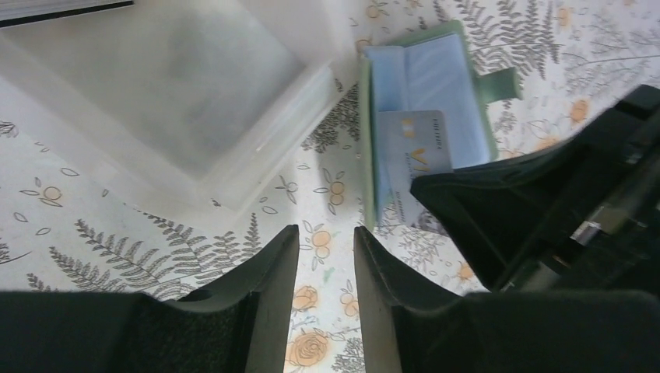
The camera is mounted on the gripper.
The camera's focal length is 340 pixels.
Query: To slide the rectangular plastic box at <173, 92> away from the centre of the photo, which side of it should I push, right or left?
Result: right
Query: Which border of the frame, right or left, lies furthest from the rectangular plastic box at <173, 92>?
Result: right
